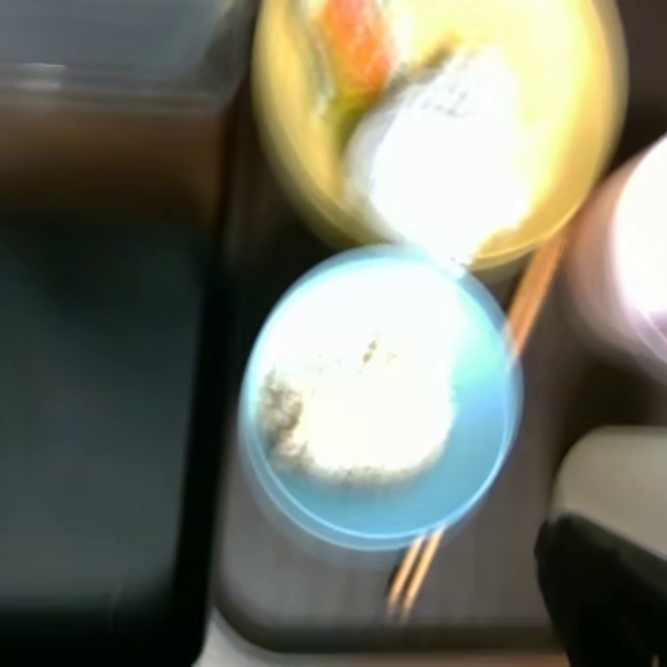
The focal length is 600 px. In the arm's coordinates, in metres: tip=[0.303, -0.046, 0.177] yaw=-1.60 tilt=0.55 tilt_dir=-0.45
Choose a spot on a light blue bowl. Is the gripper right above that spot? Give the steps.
Light blue bowl: pixel (367, 519)
Going straight down, the gripper lands at: (152, 426)
Offset right in the image ≈ 0.098 m
Offset up in the image ≈ -0.042 m
Image right, in the arm's axes = (cos(yaw), sin(yaw)) = (cos(-1.60), sin(-1.60)) = (-0.029, -1.000)
Image up, in the arm's axes = (-sin(yaw), cos(yaw)) = (1.000, -0.029)
Move = offset right · image right + offset up · image up = 0.098 · (-0.029, -1.000) + (-0.042) · (1.000, -0.029) = (-0.045, -0.097) m
New position = tip + move = (0.303, -0.046) + (-0.045, -0.097) = (0.258, -0.143) m
Length of the move = √((-0.045)² + (-0.097)²) = 0.107 m
Lined up (within 0.02 m)? 0.107 ≥ 0.02, so no
